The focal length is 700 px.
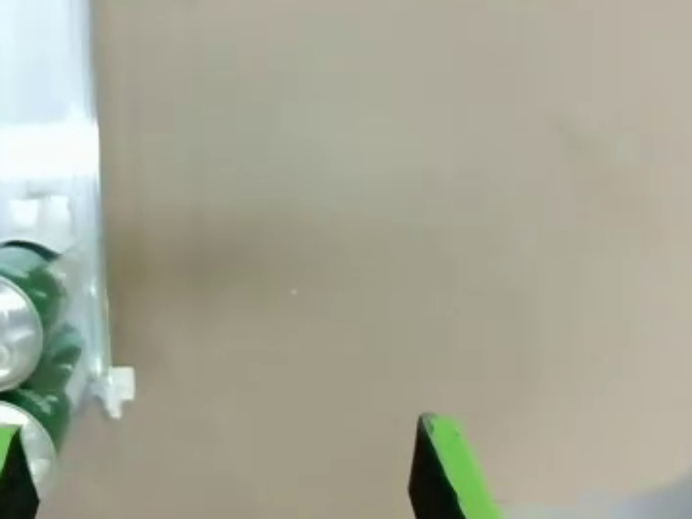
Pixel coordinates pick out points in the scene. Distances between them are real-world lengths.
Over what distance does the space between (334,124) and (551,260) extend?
0.570 ft

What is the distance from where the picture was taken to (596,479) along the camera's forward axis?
20.14 inches

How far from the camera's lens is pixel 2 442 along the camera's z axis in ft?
0.383

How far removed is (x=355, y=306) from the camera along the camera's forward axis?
43.8cm

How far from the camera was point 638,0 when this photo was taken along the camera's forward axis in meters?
0.445

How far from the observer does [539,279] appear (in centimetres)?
46.5

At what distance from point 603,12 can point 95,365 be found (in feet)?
1.315

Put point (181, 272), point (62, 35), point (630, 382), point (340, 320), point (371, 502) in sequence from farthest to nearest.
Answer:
point (630, 382)
point (371, 502)
point (340, 320)
point (181, 272)
point (62, 35)

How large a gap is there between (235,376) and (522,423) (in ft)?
0.675

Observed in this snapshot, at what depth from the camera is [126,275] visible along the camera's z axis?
40.3 cm

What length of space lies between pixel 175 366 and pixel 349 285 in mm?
118

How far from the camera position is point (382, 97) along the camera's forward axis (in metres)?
0.417

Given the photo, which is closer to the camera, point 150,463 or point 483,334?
point 150,463

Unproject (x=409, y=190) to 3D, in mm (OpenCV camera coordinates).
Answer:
(40, -42, 432)

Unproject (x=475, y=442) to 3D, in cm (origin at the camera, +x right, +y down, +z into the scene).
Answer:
(9.3, 12.7, 47.8)

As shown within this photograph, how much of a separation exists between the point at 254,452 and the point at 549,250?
233mm

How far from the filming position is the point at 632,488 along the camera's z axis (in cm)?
52.3

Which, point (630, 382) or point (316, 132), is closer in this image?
point (316, 132)

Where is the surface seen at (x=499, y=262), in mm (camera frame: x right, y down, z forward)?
(100, 3, 455)

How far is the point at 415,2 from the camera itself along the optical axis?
41.0 cm

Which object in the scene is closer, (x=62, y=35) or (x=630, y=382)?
(x=62, y=35)

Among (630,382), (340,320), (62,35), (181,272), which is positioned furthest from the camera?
(630,382)

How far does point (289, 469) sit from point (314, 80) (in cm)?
24.8
